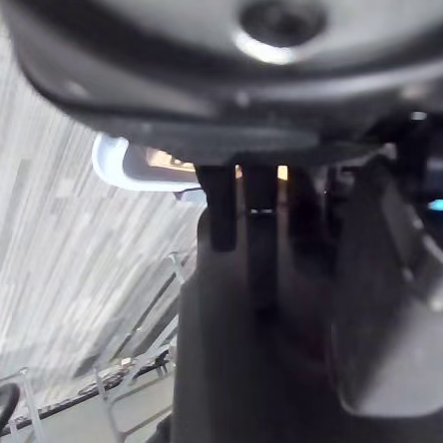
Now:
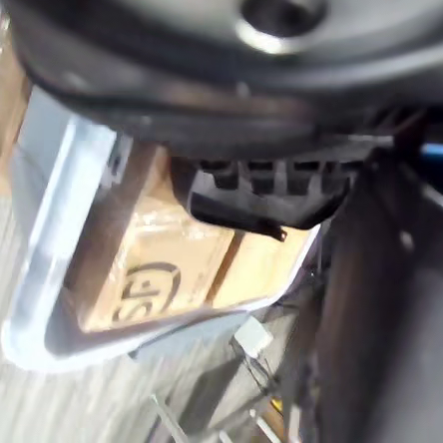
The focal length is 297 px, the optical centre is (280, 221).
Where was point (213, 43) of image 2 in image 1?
moved
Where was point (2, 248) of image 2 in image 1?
hidden
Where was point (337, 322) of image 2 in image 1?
on the gripper
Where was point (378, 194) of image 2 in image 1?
on the gripper
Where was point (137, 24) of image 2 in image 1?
on the gripper
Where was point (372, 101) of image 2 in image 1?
on the gripper
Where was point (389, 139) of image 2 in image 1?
on the gripper
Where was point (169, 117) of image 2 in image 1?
on the gripper
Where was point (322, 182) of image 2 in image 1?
on the gripper
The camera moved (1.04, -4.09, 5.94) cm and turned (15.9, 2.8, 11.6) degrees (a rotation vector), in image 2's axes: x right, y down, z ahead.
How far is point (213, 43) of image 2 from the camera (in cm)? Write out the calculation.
Match in image 1: it moved, so can't triangulate
Estimated depth ≈ 4.3 cm
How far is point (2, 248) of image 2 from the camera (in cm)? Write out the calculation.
Match in image 1: hidden, so can't triangulate
Estimated depth ≈ 74.7 cm
